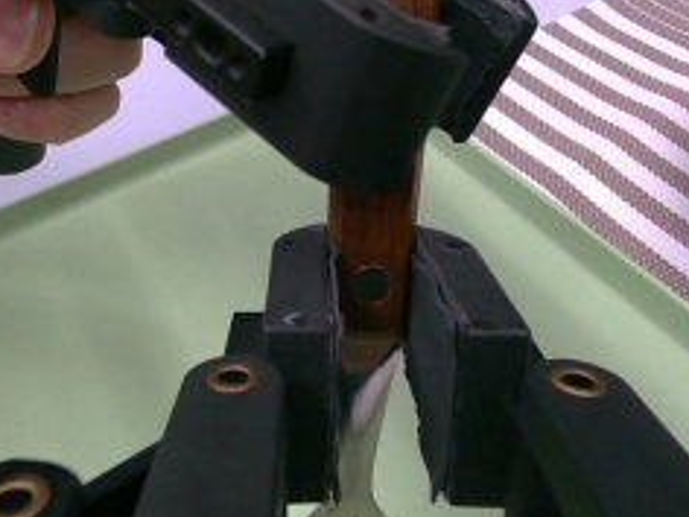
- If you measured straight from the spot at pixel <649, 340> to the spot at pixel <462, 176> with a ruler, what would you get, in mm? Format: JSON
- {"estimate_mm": 102}
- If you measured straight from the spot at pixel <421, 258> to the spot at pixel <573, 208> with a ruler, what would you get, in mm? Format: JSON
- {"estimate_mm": 197}
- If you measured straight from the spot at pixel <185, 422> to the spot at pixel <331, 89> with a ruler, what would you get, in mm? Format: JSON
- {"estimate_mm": 45}
